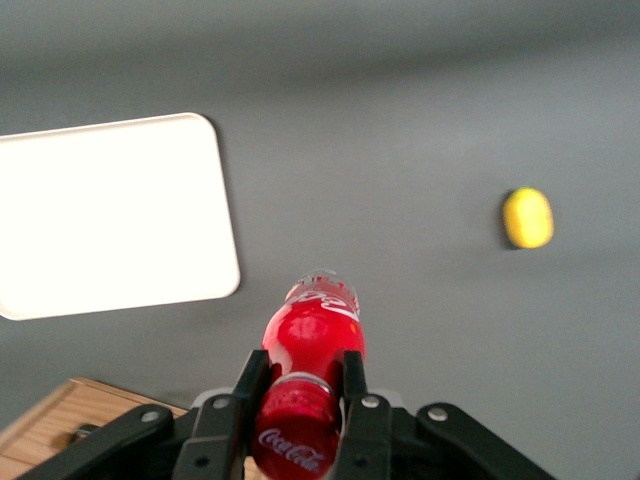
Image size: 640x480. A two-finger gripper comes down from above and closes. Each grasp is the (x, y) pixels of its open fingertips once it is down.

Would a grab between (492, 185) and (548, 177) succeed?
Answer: No

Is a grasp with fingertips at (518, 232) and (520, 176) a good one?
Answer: No

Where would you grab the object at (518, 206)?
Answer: [[495, 225], [550, 217]]

